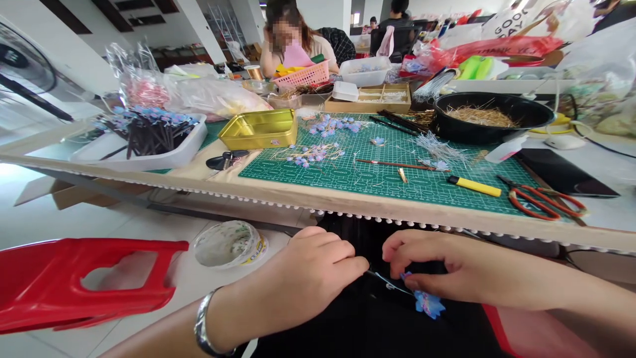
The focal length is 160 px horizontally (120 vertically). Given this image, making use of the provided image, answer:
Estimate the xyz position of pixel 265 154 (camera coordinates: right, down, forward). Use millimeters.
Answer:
(-153, -87, 417)

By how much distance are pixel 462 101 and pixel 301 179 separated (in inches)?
22.31

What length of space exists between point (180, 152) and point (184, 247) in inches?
42.96

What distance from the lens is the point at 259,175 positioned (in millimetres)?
359

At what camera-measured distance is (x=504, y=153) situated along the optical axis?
0.327 m

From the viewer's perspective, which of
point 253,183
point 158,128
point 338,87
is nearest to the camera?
point 253,183

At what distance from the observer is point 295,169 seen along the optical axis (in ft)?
1.202

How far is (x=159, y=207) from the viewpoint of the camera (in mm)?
1131

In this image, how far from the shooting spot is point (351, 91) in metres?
0.528

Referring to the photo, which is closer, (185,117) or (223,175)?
(223,175)

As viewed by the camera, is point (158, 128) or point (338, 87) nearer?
point (158, 128)

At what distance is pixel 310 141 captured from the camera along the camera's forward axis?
454 mm

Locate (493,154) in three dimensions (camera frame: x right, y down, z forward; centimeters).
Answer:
(37.7, -7.3, 34.5)

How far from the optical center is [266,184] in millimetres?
332

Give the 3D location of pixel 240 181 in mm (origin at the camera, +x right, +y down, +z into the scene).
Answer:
(-185, 4, 350)

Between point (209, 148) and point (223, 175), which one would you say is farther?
point (209, 148)

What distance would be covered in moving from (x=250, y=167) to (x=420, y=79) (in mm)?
855

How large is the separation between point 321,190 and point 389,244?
0.162 metres

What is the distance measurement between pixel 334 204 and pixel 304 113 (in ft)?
1.608

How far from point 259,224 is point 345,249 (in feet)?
3.328

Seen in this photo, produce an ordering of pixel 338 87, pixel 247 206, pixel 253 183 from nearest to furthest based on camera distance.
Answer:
pixel 253 183
pixel 338 87
pixel 247 206

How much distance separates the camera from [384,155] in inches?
15.31

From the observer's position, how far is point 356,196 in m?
0.298
